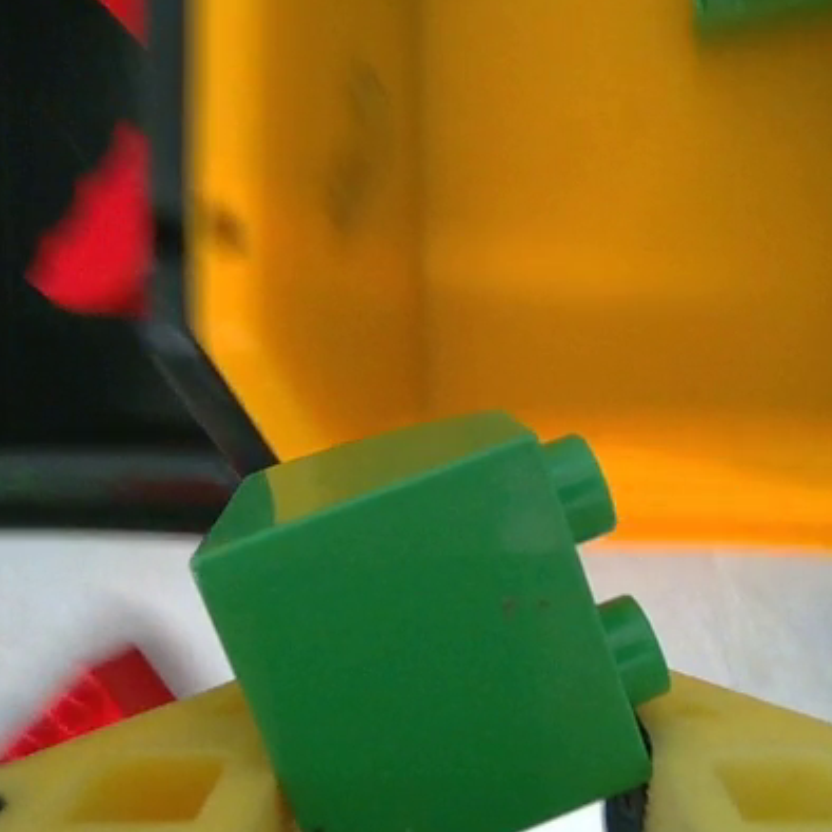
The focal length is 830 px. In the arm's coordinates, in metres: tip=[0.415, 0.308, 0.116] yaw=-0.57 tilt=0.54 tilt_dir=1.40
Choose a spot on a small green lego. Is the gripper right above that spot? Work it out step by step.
Small green lego: at (444, 689)
Where the gripper would land: (467, 704)
Error right in the picture: about 0.004 m
Error up in the picture: about 0.010 m
Picture right, in the arm's axes = (cos(yaw), sin(yaw)) = (cos(-0.57), sin(-0.57)) = (0.842, -0.540)
Picture up, in the arm's axes = (-sin(yaw), cos(yaw)) = (0.540, 0.842)
Move = error right * picture right + error up * picture up = 0.004 * (0.842, -0.540) + 0.010 * (0.540, 0.842) = (0.009, 0.006) m
Target = tip + move = (0.415, 0.308) + (0.009, 0.006) = (0.424, 0.314) m
Distance to move = sqrt(0.009^2 + 0.006^2) = 0.011 m
Lined up (within 0.02 m)? 0.011 < 0.02, so yes
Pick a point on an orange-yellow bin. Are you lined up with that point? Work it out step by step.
Orange-yellow bin: at (814, 262)
Where the gripper would land: (467, 704)
Error right in the picture: about 0.053 m
Error up in the picture: about 0.062 m
Picture right, in the arm's axes = (cos(yaw), sin(yaw)) = (cos(-0.57), sin(-0.57)) = (0.842, -0.540)
Picture up, in the arm's axes = (-sin(yaw), cos(yaw)) = (0.540, 0.842)
Move = error right * picture right + error up * picture up = 0.053 * (0.842, -0.540) + 0.062 * (0.540, 0.842) = (0.078, 0.024) m
Target = tip + move = (0.415, 0.308) + (0.078, 0.024) = (0.493, 0.332) m
Distance to move = sqrt(0.078^2 + 0.024^2) = 0.082 m
Lined up (within 0.02 m)? 0.082 >= 0.02, so no
